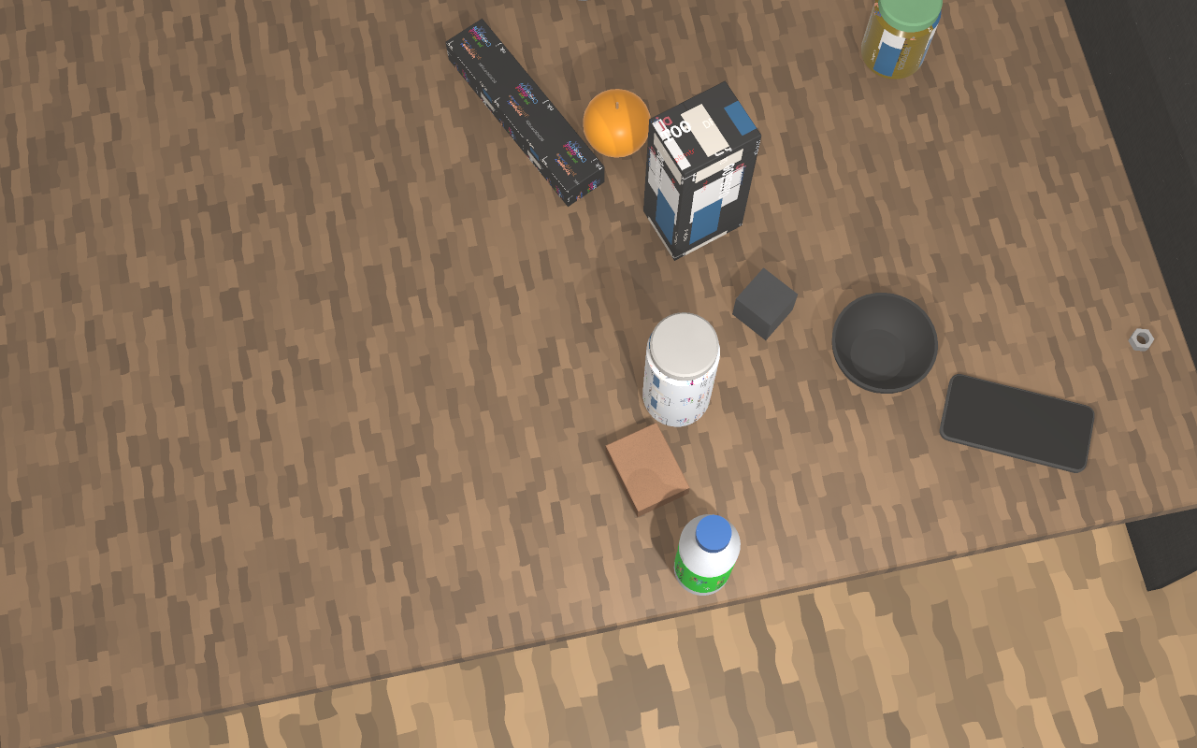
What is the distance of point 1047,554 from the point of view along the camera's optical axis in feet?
6.596

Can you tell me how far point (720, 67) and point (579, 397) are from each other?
1.284 feet

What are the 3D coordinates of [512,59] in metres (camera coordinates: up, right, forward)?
(0.322, -0.088, 1.519)

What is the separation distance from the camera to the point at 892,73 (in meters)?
1.535

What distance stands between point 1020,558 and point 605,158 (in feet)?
2.888

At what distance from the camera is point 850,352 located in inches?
57.17

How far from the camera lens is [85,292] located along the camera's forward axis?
1479mm

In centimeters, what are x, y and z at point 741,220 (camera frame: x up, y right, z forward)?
(15.4, 14.2, 148.4)

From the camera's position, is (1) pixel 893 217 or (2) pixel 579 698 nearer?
(1) pixel 893 217

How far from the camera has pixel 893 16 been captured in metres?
1.455

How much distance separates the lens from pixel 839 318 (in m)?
1.423

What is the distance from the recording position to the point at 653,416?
142.7 centimetres

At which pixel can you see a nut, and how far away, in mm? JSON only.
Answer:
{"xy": [1143, 334], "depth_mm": 1456}

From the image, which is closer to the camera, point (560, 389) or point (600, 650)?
point (560, 389)

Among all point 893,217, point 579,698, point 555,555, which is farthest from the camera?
point 579,698

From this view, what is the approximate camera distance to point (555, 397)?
144.3cm

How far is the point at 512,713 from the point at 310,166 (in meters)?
0.803

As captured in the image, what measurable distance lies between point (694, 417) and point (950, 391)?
252 millimetres
